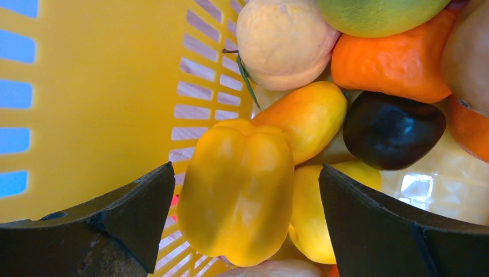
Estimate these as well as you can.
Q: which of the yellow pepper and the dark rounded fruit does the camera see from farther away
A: Of the yellow pepper and the dark rounded fruit, the one farther from the camera is the dark rounded fruit.
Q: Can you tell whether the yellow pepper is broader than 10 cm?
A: No
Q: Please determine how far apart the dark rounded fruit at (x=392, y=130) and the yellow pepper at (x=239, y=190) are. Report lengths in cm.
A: The estimated distance from the yellow pepper to the dark rounded fruit is 10.8 cm.
